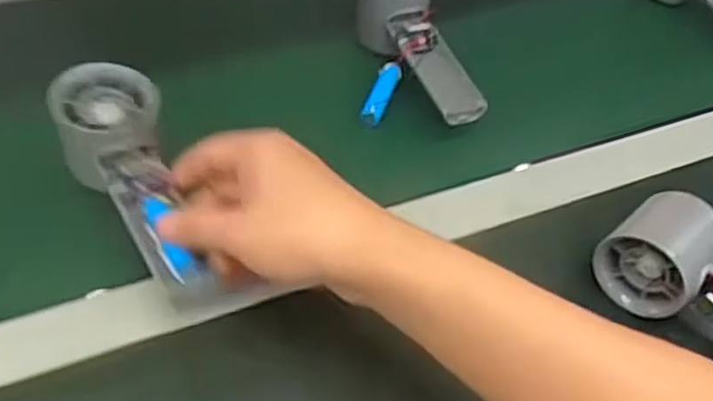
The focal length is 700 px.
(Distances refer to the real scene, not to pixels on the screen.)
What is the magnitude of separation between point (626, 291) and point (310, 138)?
238 mm

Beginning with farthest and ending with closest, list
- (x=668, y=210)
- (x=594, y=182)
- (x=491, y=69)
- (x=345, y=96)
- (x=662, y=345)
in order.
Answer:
(x=491, y=69) → (x=345, y=96) → (x=594, y=182) → (x=668, y=210) → (x=662, y=345)

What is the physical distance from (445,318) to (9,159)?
1.931 feet

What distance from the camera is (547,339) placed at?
29.5 cm

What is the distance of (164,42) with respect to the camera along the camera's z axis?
833mm

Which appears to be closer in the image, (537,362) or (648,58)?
(537,362)

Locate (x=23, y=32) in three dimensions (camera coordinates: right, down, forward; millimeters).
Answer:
(-334, -166, 734)

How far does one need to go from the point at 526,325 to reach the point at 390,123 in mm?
248

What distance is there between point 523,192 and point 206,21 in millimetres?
490

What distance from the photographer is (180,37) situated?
836 mm

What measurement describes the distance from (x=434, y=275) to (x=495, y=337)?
0.038 metres

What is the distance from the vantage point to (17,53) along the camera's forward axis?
733 mm

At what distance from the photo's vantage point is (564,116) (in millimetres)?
738

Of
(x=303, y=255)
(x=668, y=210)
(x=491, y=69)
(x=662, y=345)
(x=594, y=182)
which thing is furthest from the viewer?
(x=491, y=69)

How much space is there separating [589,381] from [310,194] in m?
0.156

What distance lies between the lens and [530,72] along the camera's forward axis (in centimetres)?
77.2

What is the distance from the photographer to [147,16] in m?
0.818

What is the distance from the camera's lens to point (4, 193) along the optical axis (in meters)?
0.730

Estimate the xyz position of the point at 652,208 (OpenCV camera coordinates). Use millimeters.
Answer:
(179, 6, 420)

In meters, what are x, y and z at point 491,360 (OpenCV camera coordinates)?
(0.061, 0.072, 0.306)

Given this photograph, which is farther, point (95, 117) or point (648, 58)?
point (648, 58)

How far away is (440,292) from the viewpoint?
305 mm

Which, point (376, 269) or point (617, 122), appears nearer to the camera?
point (376, 269)
